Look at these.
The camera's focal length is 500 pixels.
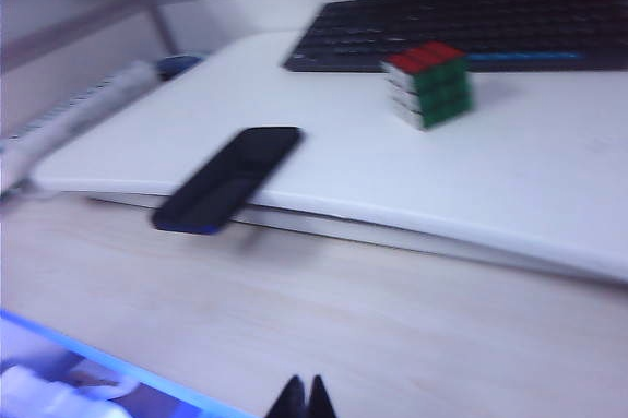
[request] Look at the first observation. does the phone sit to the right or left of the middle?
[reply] left
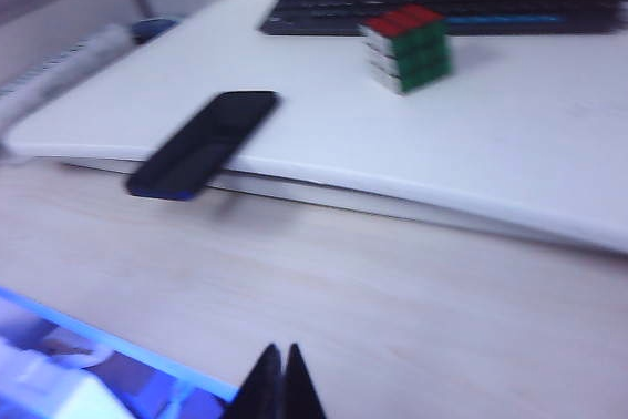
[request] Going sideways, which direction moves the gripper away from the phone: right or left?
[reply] right
